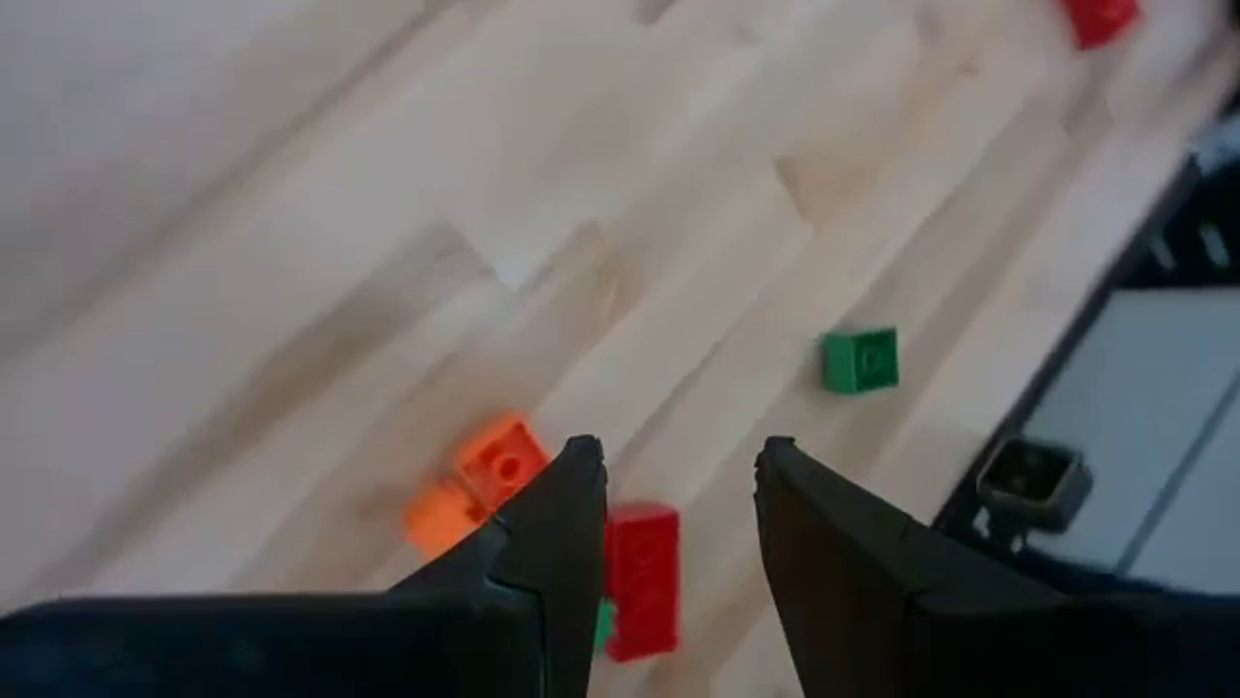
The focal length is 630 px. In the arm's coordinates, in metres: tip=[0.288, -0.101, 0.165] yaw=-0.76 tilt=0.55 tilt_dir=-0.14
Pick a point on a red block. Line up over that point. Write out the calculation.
Red block: pixel (644, 524)
Where the gripper would land: (471, 385)
Gap right in the image ≈ 0.071 m
Gap up in the image ≈ -0.063 m
Image right, in the arm's axes = (cos(yaw), sin(yaw)) = (cos(-0.76), sin(-0.76)) = (0.725, -0.689)
Image up, in the arm's axes = (-sin(yaw), cos(yaw)) = (0.689, 0.725)
Move = gap right × image right + gap up × image up = 0.071 × (0.725, -0.689) + (-0.063) × (0.689, 0.725) = (0.008, -0.095) m
Goal = tip + move = (0.288, -0.101) + (0.008, -0.095) = (0.296, -0.196) m
Distance to move = √(0.008² + (-0.095)²) = 0.095 m
Lined up already (within 0.02 m)? 0.095 ≥ 0.02, so no
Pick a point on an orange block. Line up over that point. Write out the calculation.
Orange block: pixel (446, 514)
Where the gripper would land: (471, 385)
Gap right in the image ≈ -0.015 m
Gap up in the image ≈ -0.045 m
Image right, in the arm's axes = (cos(yaw), sin(yaw)) = (cos(-0.76), sin(-0.76)) = (0.725, -0.689)
Image up, in the arm's axes = (-sin(yaw), cos(yaw)) = (0.689, 0.725)
Move = gap right × image right + gap up × image up = -0.015 × (0.725, -0.689) + (-0.045) × (0.689, 0.725) = (-0.042, -0.022) m
Goal = tip + move = (0.288, -0.101) + (-0.042, -0.022) = (0.246, -0.123) m
Distance to move = √((-0.042)² + (-0.022)²) = 0.047 m
Lined up already (within 0.02 m)? 0.047 ≥ 0.02, so no
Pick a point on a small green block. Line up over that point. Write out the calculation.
Small green block: pixel (859, 351)
Where the gripper would land: (471, 385)
Gap right in the image ≈ 0.194 m
Gap up in the image ≈ 0.011 m
Image right, in the arm's axes = (cos(yaw), sin(yaw)) = (cos(-0.76), sin(-0.76)) = (0.725, -0.689)
Image up, in the arm's axes = (-sin(yaw), cos(yaw)) = (0.689, 0.725)
Move = gap right × image right + gap up × image up = 0.194 × (0.725, -0.689) + 0.011 × (0.689, 0.725) = (0.148, -0.126) m
Goal = tip + move = (0.288, -0.101) + (0.148, -0.126) = (0.436, -0.227) m
Distance to move = √(0.148² + (-0.126)²) = 0.194 m
Lined up already (within 0.02 m)? 0.194 ≥ 0.02, so no
